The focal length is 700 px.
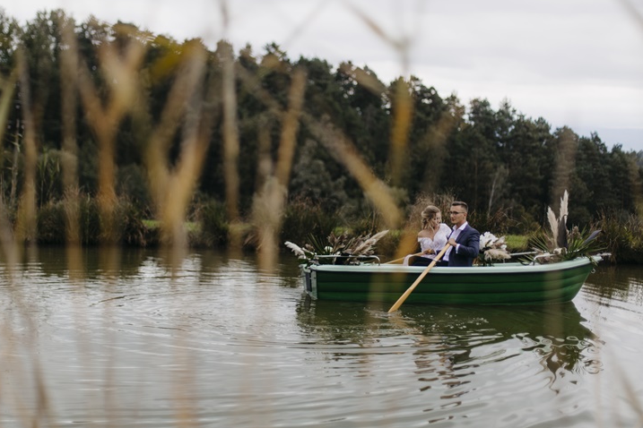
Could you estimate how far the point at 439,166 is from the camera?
1.18m

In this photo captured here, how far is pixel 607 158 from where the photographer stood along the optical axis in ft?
6.03

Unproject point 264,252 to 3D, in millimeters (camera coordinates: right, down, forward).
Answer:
(-87, 58, 1053)

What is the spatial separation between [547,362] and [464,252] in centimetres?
290

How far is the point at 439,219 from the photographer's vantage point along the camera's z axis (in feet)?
31.9

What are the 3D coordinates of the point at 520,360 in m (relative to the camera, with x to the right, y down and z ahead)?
(1.85, 1.36, 6.47)

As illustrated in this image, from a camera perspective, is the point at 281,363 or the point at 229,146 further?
the point at 281,363

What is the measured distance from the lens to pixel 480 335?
779 cm

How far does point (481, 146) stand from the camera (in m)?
31.1

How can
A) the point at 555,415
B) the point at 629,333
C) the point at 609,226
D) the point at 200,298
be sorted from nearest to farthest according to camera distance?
1. the point at 555,415
2. the point at 629,333
3. the point at 200,298
4. the point at 609,226

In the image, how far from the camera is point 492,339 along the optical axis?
755 centimetres

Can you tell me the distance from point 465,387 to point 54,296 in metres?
6.01

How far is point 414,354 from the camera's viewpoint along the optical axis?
6.60 meters

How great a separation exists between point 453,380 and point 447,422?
1196 mm

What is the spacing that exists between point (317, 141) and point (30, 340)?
62 cm

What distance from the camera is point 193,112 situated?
811mm

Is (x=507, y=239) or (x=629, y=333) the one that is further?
(x=507, y=239)

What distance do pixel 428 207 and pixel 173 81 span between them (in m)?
8.75

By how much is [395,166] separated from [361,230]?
626 inches

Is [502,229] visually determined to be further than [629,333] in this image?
Yes

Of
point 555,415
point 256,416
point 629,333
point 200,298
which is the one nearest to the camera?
point 256,416

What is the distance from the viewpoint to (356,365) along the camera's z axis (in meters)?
5.87

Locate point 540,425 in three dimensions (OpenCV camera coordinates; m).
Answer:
(1.38, 1.34, 4.40)
